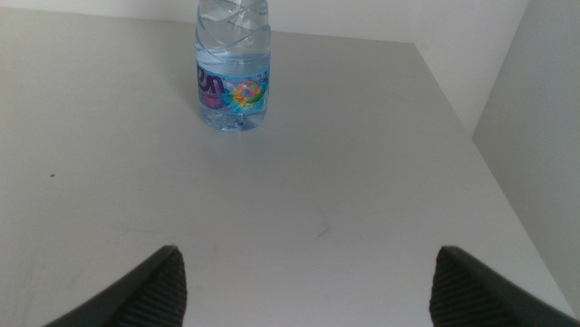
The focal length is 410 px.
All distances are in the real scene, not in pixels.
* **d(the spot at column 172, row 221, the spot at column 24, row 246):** 90 mm
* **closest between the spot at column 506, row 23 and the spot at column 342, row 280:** the spot at column 342, row 280
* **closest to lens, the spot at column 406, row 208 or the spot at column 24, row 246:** the spot at column 24, row 246
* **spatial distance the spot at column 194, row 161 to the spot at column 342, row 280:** 159 mm
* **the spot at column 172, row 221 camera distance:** 288 mm
